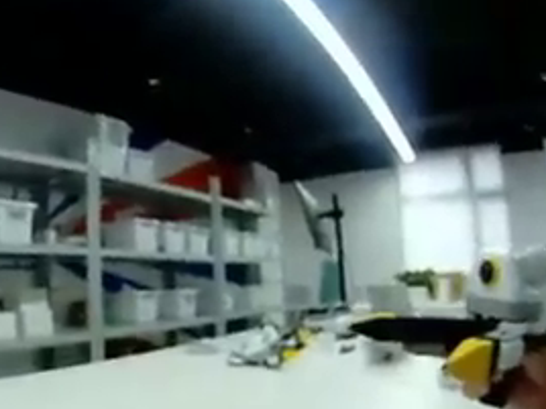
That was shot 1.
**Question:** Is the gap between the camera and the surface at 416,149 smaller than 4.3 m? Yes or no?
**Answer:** No

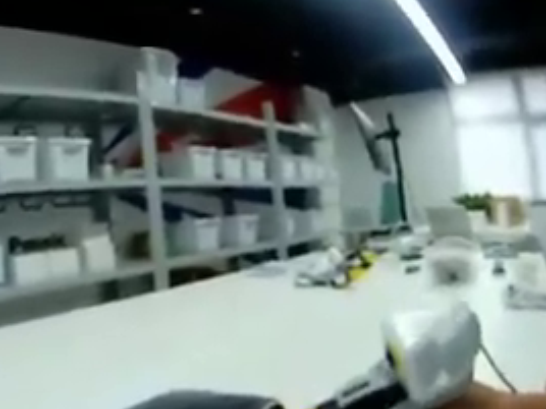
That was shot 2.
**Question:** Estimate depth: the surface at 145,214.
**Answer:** 3.42 m

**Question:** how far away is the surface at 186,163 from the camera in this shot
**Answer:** 3.20 m

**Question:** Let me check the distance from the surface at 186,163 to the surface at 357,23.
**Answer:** 2.68 m

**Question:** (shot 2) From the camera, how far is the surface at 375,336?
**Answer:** 0.78 m

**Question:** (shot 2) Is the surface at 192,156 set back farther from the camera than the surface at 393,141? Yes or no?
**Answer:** Yes

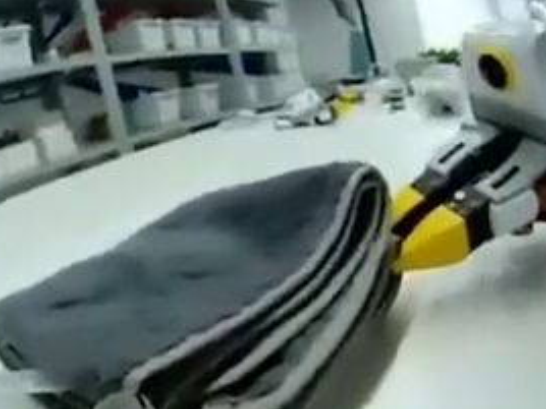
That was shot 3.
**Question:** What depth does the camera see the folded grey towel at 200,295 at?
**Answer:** 0.18 m

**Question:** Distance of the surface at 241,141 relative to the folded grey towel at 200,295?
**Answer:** 0.96 m

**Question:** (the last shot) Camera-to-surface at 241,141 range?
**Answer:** 1.12 m

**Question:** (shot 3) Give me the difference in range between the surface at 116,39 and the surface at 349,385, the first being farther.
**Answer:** 2.67 m

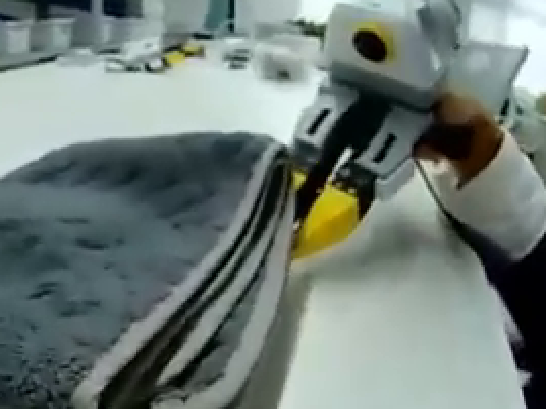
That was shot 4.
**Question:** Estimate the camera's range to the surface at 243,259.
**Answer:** 0.17 m

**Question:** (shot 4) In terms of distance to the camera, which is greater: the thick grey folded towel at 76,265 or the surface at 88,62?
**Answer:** The surface at 88,62

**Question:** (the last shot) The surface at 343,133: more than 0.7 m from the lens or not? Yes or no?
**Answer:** No

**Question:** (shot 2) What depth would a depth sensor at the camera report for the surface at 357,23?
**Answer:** 4.45 m

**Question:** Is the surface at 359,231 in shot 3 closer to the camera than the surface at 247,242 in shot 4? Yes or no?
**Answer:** No

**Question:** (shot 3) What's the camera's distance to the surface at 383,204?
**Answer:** 0.24 m

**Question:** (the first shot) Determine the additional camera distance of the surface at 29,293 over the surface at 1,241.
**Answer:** 0.63 m

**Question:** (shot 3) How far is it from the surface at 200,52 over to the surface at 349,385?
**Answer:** 3.40 m

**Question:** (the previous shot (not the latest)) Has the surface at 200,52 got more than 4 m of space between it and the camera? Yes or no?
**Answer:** No

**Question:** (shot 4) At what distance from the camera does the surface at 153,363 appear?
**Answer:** 0.12 m

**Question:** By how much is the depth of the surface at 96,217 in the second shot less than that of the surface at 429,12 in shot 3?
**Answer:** 2.11 m

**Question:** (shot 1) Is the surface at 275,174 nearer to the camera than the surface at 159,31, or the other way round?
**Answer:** The surface at 159,31

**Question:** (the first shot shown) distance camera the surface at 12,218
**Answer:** 2.11 m

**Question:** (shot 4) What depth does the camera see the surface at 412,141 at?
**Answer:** 0.27 m

